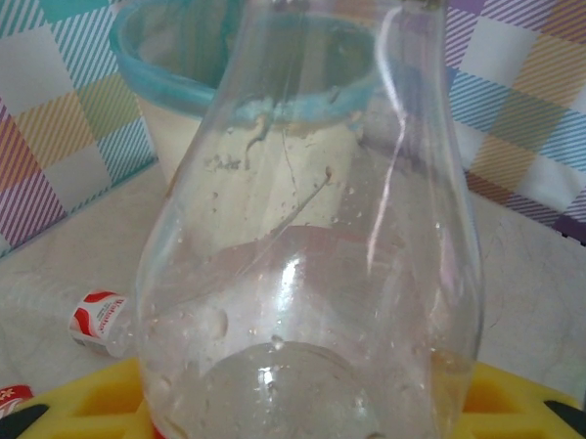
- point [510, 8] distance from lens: 55 centimeters
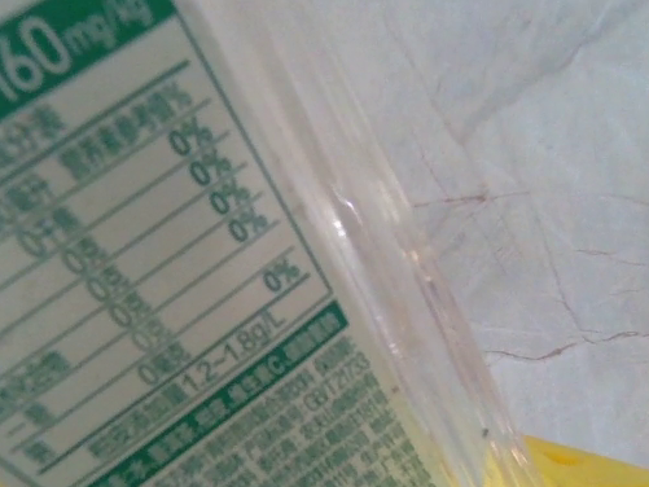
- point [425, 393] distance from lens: 14 centimeters
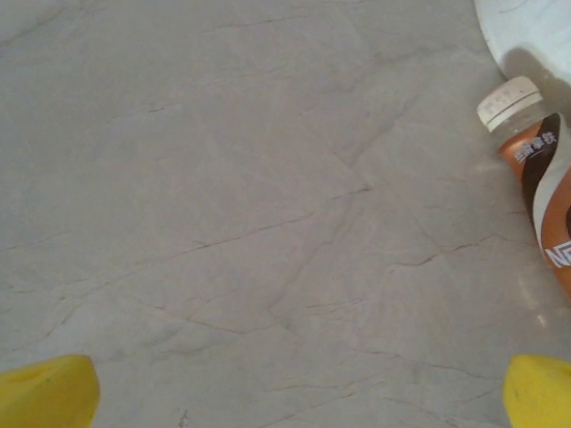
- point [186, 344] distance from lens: 21 centimeters
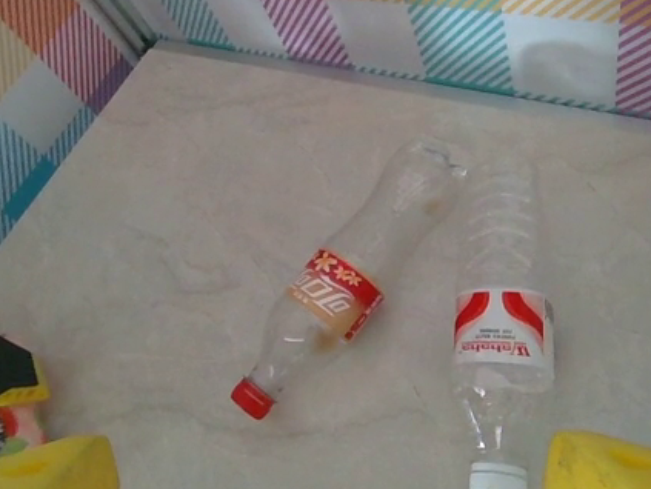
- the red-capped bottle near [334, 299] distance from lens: 43 centimeters
